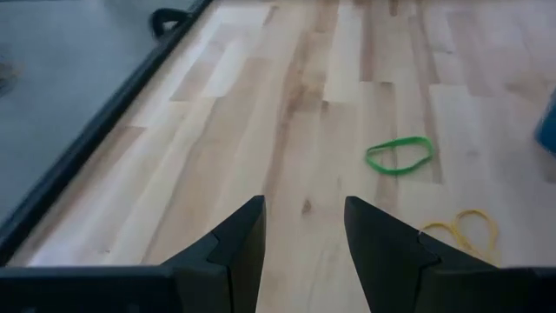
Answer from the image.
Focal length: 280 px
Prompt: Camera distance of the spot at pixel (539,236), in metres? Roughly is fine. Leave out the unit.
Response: 0.23

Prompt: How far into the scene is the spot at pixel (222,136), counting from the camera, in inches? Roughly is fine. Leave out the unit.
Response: 14

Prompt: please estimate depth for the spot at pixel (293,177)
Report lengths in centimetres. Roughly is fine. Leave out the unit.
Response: 29

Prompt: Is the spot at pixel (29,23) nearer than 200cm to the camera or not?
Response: no

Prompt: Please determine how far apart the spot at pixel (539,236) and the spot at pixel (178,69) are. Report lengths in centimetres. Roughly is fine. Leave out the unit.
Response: 49

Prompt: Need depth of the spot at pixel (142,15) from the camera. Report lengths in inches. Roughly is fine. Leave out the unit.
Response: 108

